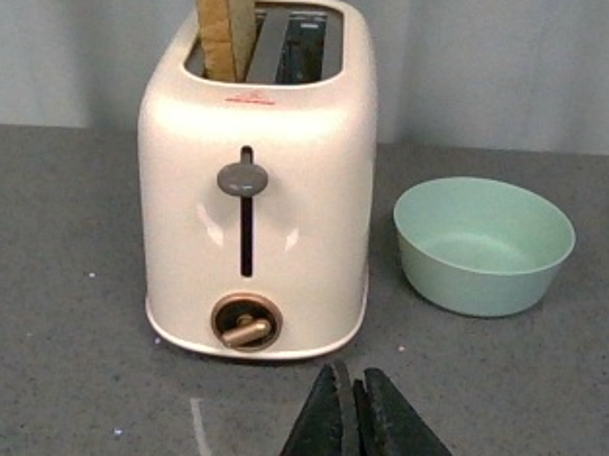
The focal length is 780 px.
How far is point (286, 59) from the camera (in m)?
0.46
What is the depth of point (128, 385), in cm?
44.4
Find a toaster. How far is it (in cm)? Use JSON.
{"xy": [253, 165], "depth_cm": 36.6}
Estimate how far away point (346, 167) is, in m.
0.39
